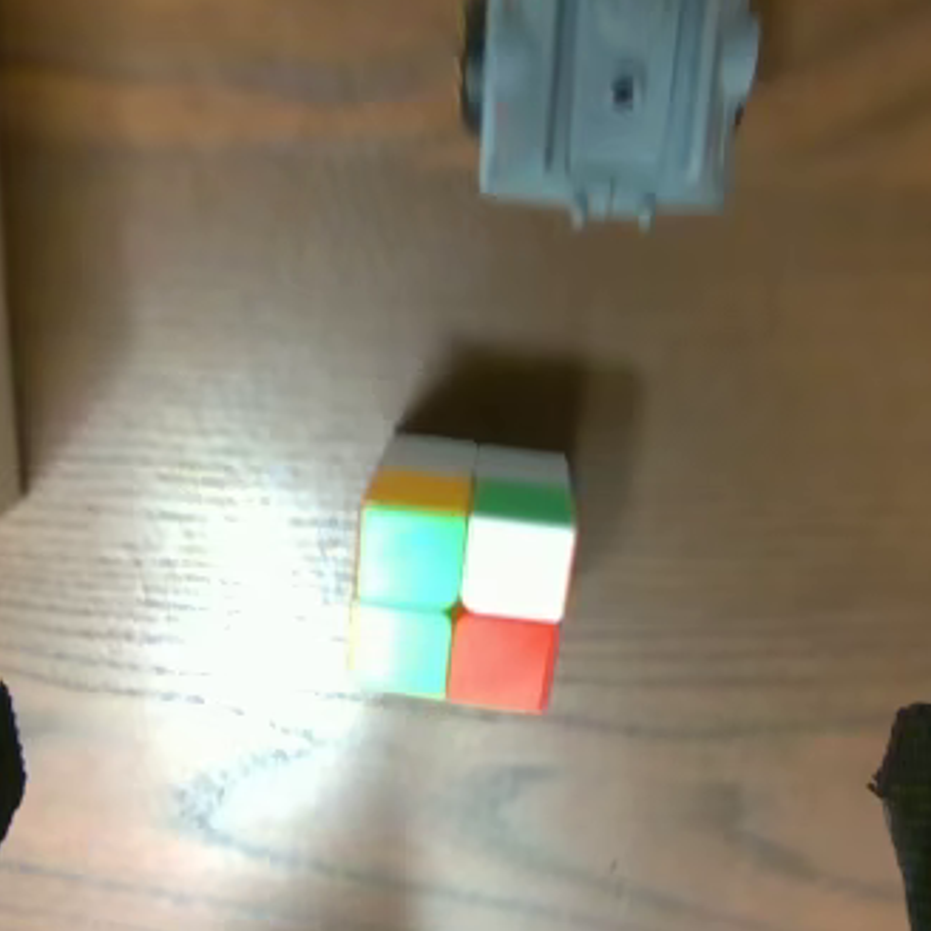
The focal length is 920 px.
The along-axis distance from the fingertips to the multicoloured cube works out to 0.111 m.
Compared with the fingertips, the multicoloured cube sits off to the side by 0.005 m right.
